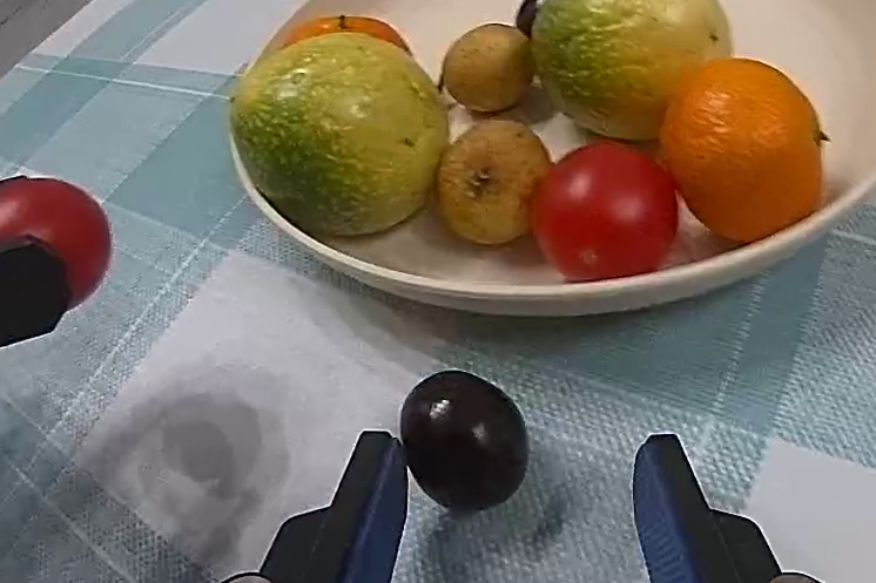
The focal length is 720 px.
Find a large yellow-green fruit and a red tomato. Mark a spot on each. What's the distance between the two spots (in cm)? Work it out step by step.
Large yellow-green fruit: pixel (341, 124), depth ≈ 14.0 cm
Red tomato: pixel (607, 198), depth ≈ 13.5 cm
Difference across the image ≈ 5.5 cm
Depth difference = 14.0 − 13.5 = 0.5 cm
Total distance = √(difference across the image² + depth difference²) = √(5.5² + 0.5²) = 5.5 cm
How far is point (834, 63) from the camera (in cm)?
18.2
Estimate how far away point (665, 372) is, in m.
0.140
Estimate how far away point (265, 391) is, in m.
0.151
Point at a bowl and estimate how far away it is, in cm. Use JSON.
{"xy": [803, 8], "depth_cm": 20.0}
